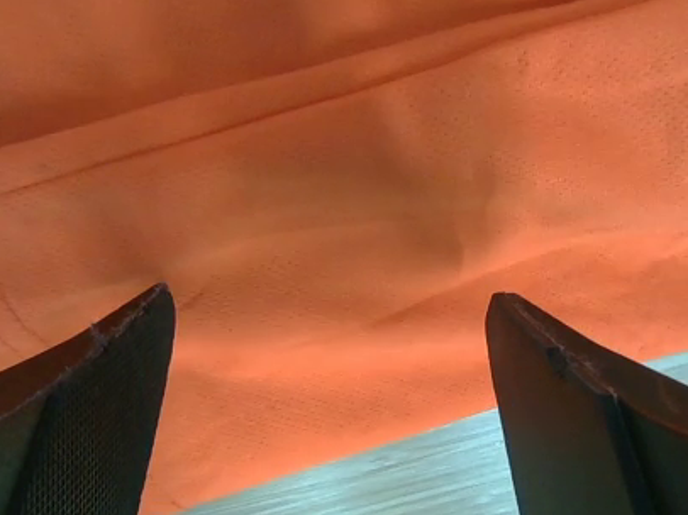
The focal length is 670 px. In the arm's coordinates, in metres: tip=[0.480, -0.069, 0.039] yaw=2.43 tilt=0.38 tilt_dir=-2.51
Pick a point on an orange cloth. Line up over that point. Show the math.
Orange cloth: at (351, 73)
Where the gripper would land: (330, 267)
Gap right in the picture ≈ 0.006 m
Gap up in the picture ≈ 0.047 m
Picture right, in the arm's axes = (cos(yaw), sin(yaw)) = (cos(2.43), sin(2.43)) = (-0.757, 0.653)
Picture up, in the arm's axes = (-sin(yaw), cos(yaw)) = (-0.653, -0.757)
Move = gap right × picture right + gap up × picture up = 0.006 × (-0.757, 0.653) + 0.047 × (-0.653, -0.757) = (-0.035, -0.032) m
Goal = tip + move = (0.480, -0.069) + (-0.035, -0.032) = (0.445, -0.101) m
Length of the move = √((-0.035)² + (-0.032)²) = 0.047 m
Already lined up (within 0.02 m)? 0.047 ≥ 0.02, so no
